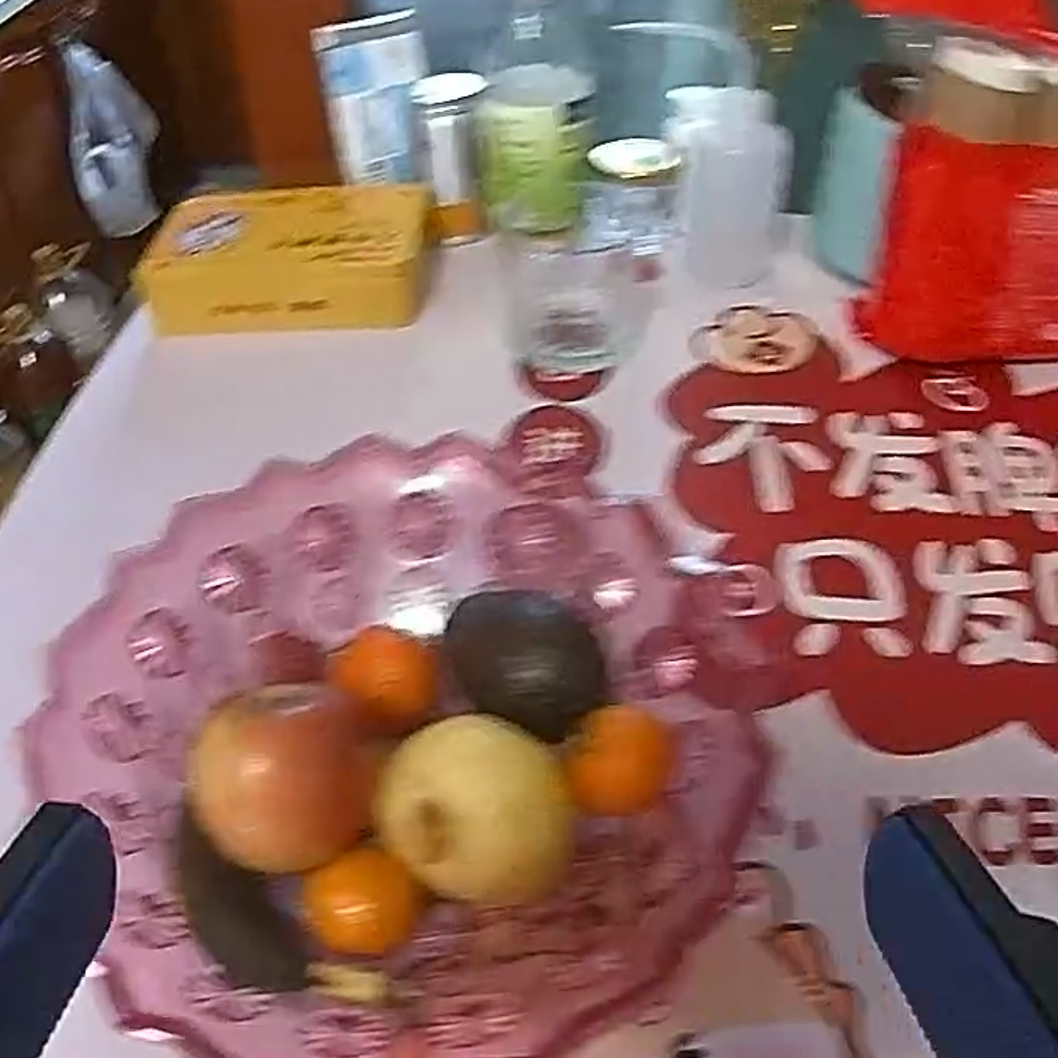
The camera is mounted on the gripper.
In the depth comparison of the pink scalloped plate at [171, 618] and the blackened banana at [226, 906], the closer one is the blackened banana.
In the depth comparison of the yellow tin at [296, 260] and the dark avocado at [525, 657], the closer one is the dark avocado.
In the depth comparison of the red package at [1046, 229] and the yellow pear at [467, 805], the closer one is the yellow pear.
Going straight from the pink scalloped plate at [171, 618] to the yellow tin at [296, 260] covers 26.9 centimetres.
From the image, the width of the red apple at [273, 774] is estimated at 6.3 centimetres.
